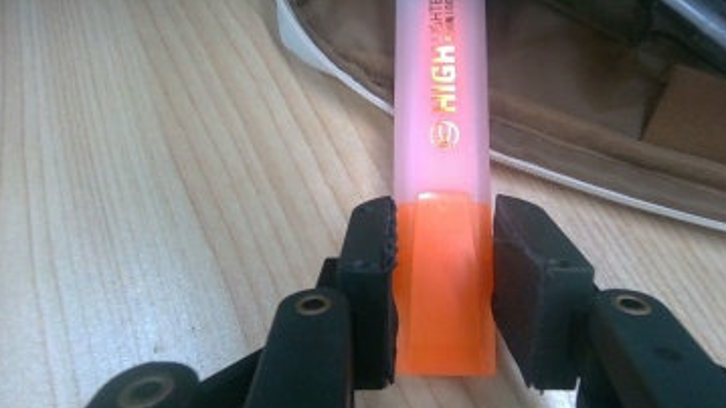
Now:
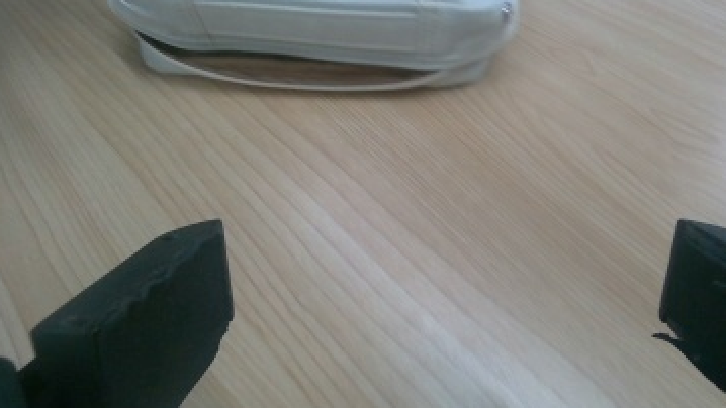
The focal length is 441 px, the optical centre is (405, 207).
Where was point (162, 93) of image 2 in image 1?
[297, 121]
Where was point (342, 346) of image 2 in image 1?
out of view
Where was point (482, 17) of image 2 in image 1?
out of view
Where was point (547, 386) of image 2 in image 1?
out of view
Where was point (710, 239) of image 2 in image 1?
on the gripper
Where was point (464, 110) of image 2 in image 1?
out of view
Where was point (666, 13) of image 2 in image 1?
out of view
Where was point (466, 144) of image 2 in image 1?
out of view
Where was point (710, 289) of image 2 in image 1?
on the gripper
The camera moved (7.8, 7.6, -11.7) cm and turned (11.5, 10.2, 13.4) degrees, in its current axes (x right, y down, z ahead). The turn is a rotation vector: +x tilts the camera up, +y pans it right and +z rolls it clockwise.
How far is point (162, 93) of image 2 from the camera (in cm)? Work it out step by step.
Match in image 1: (297, 121)
Lens distortion: small
Corrected for the turn = (297, 121) rotated by (-11.5, -10.2, -13.4) degrees = (204, 246)
Shift in y = 246 - 93 = 153 px
Pixels from centre = 246 - 207 = 39 px
Depth = (focal length * move down - pixels from centre * move ahead) / shift = (441 * 7.6 - 39 * (-11.7)) / 153 = (3351.6 - (-456.3)) / 153 = 3807.9 / 153 = 24.9 cm
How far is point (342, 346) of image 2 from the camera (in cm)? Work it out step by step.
Match in image 1: out of view, so can't triangulate
Depth ≈ 17.0 cm
